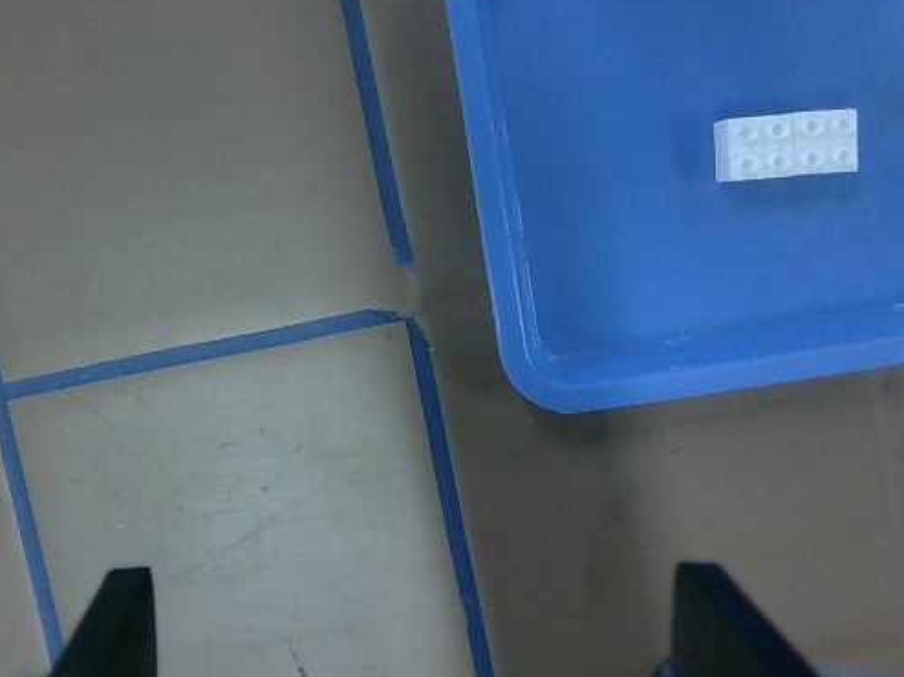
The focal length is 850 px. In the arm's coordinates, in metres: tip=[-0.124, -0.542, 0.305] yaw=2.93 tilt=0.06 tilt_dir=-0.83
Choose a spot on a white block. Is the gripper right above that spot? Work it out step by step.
White block: pixel (796, 143)
Spot straight below the gripper: (401, 333)
Error right in the picture ≈ 0.202 m
Error up in the picture ≈ 0.101 m
Picture right, in the arm's axes = (cos(yaw), sin(yaw)) = (cos(2.93), sin(2.93)) = (-0.978, 0.210)
Picture up, in the arm's axes = (-sin(yaw), cos(yaw)) = (-0.210, -0.978)
Move = error right × picture right + error up × picture up = 0.202 × (-0.978, 0.210) + 0.101 × (-0.210, -0.978) = (-0.219, -0.056) m
Goal = tip + move = (-0.124, -0.542) + (-0.219, -0.056) = (-0.343, -0.598) m
Length of the move = √((-0.219)² + (-0.056)²) = 0.226 m
Lined up (within 0.02 m)? 0.226 ≥ 0.02, so no
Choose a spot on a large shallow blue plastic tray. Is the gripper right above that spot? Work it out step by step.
Large shallow blue plastic tray: pixel (637, 6)
Spot straight below the gripper: (401, 333)
Error right in the picture ≈ 0.126 m
Error up in the picture ≈ 0.174 m
Picture right, in the arm's axes = (cos(yaw), sin(yaw)) = (cos(2.93), sin(2.93)) = (-0.978, 0.210)
Picture up, in the arm's axes = (-sin(yaw), cos(yaw)) = (-0.210, -0.978)
Move = error right × picture right + error up × picture up = 0.126 × (-0.978, 0.210) + 0.174 × (-0.210, -0.978) = (-0.160, -0.144) m
Goal = tip + move = (-0.124, -0.542) + (-0.160, -0.144) = (-0.284, -0.686) m
Length of the move = √((-0.160)² + (-0.144)²) = 0.215 m
Lined up (within 0.02 m)? 0.215 ≥ 0.02, so no
